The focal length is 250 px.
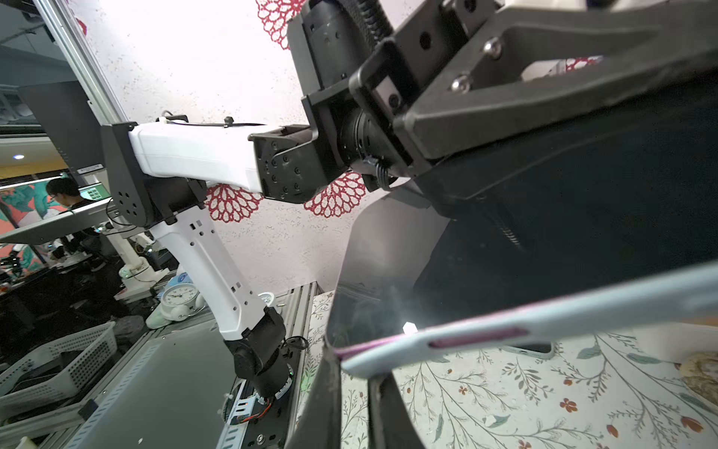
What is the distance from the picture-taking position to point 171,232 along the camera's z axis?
0.32 metres

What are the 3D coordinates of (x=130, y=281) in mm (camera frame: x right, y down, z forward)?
(-996, 253, 1104)

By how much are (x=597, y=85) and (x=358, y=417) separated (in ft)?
1.49

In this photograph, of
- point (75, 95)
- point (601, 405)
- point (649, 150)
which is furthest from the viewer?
point (75, 95)

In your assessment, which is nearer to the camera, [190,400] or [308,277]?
[190,400]

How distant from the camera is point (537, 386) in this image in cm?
34.7

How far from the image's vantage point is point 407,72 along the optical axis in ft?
0.37

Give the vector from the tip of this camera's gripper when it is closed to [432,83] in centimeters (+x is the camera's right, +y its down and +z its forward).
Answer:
(3.2, -10.4, 1.1)

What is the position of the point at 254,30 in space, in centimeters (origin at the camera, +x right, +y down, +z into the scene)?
(-22.9, -39.8, 56.3)

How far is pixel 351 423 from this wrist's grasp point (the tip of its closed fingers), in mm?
371

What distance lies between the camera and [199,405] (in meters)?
0.50

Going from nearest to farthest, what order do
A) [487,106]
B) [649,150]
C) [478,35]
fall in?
[649,150] → [487,106] → [478,35]

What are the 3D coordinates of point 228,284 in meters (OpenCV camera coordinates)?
(-0.186, 0.088, 0.365)

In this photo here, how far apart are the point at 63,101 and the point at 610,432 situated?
1.22 metres

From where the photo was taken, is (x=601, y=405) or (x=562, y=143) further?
(x=601, y=405)

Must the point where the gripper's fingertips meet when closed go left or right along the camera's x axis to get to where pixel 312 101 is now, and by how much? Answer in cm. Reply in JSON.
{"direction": "left", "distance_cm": 3.4}

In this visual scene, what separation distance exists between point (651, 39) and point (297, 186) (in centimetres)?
20.2

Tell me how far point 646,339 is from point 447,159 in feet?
1.59

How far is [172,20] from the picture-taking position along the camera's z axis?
1.803ft

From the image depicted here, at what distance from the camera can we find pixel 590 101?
67 millimetres

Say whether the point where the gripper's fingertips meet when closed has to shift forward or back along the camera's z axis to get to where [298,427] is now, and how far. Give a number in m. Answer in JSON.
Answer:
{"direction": "back", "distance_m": 0.031}

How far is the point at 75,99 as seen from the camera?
0.66 metres

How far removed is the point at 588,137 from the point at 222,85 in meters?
0.71

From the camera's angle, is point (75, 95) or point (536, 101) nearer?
point (536, 101)

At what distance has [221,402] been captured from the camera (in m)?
0.49

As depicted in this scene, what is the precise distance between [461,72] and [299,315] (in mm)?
652

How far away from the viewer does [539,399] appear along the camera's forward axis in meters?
0.33
